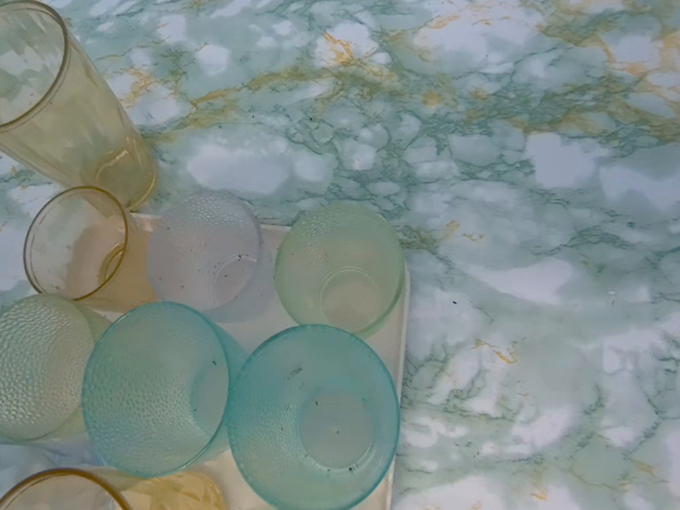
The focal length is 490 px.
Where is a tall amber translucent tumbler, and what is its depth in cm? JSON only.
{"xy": [27, 82], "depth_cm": 32.8}
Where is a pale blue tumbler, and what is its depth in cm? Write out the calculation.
Location: (312, 411)
Endpoints: (228, 420), (399, 420)
Apparent span = 399 − 228 = 171 px
True span ≈ 7.8 cm
Depth = focal length × true span / apparent span = 490 × 7.8 / 171 = 22.4 cm
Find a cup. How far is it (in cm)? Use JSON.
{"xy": [162, 366], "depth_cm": 24.3}
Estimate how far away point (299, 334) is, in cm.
23.3
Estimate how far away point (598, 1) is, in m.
0.377
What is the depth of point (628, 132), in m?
0.347
